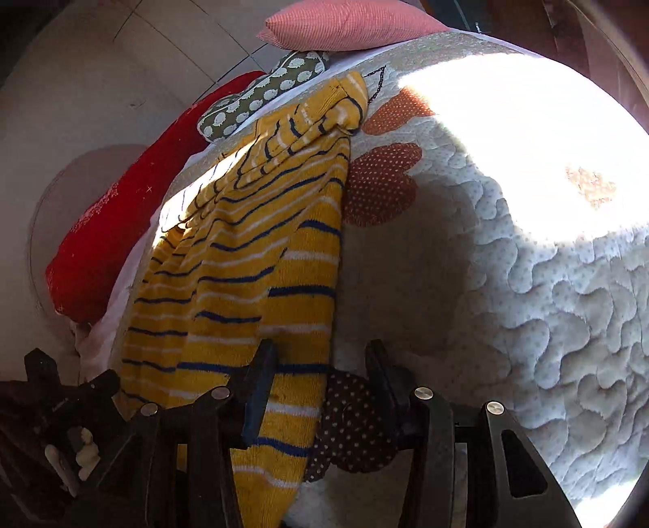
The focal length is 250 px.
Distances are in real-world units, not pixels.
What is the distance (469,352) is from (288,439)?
0.10 meters

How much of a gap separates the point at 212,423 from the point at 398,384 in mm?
65

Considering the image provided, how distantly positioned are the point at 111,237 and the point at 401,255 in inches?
34.24

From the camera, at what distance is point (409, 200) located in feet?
0.50

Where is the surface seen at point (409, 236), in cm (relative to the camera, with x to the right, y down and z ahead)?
(5.4, -2.6, 14.1)

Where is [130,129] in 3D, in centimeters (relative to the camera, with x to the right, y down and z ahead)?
(-152.3, -120.7, 128.8)

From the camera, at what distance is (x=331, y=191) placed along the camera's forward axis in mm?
182

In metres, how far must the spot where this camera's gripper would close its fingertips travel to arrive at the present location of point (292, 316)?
0.02

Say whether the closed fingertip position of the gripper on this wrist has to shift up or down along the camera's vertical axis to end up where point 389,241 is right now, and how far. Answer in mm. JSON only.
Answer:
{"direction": "up", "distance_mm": 59}

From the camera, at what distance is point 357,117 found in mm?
224

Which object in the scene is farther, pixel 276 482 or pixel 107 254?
pixel 107 254

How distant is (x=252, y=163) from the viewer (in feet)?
0.99

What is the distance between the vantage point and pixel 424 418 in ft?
0.22

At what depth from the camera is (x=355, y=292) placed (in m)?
0.14

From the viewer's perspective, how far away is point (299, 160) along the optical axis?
0.25 m

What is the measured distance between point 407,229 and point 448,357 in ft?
0.26

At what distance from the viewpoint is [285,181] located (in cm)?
24.4

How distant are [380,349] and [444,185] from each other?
0.11 metres

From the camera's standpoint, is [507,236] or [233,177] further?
[233,177]

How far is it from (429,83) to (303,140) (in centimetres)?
17.3

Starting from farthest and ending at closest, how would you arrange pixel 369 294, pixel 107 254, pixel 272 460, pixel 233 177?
pixel 107 254 → pixel 233 177 → pixel 369 294 → pixel 272 460

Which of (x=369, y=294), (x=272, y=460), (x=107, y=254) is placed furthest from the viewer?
(x=107, y=254)

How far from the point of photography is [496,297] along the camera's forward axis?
0.10m

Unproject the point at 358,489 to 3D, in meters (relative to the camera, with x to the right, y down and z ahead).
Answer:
(0.018, 0.098, 0.085)

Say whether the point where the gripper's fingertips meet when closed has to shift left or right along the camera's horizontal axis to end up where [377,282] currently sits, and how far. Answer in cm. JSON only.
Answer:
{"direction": "right", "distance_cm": 3.2}

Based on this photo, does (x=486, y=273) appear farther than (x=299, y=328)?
No

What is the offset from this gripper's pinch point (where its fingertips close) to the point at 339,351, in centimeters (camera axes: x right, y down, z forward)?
(0.9, 0.2, 0.2)
